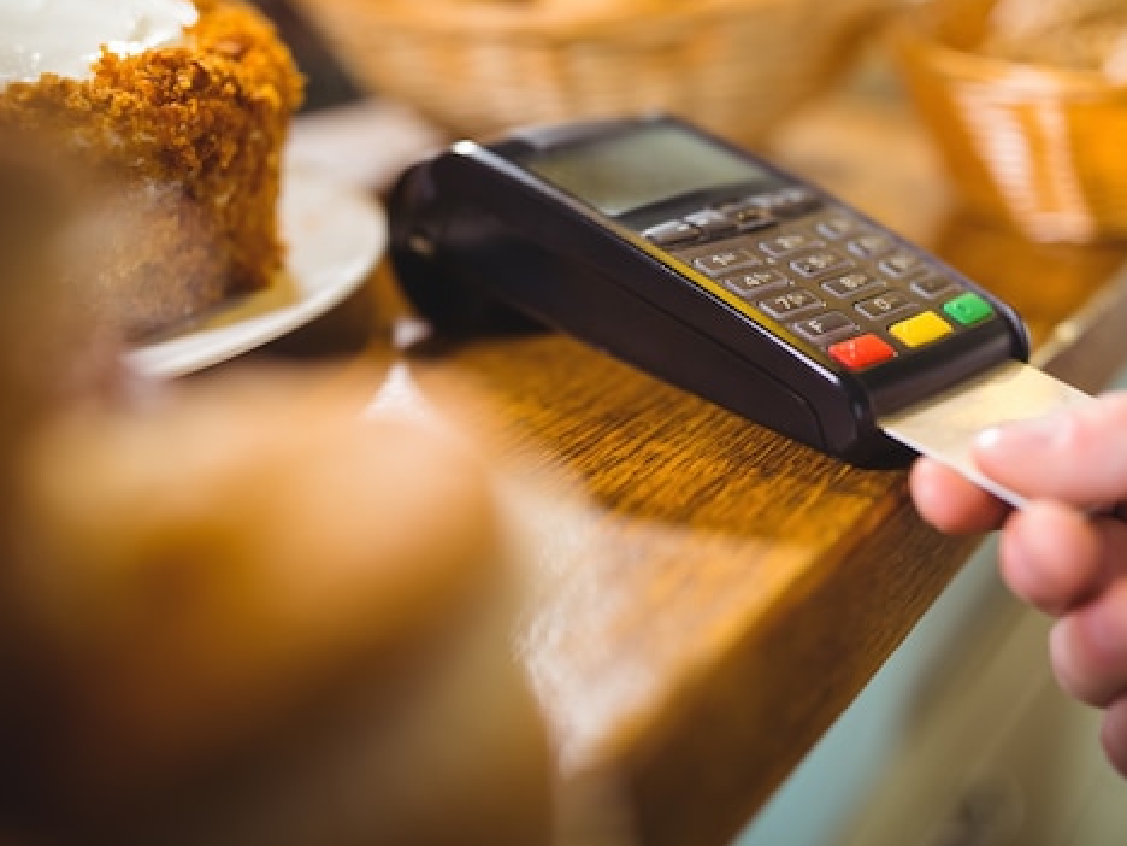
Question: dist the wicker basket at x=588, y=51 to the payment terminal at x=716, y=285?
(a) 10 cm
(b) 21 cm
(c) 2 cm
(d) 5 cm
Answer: b

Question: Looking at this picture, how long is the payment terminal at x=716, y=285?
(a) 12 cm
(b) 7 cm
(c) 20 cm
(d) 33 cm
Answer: c

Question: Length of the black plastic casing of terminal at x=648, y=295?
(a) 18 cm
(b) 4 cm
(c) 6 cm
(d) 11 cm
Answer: a

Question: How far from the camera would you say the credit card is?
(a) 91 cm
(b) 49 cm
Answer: b

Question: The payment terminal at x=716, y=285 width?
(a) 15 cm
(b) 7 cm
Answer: b

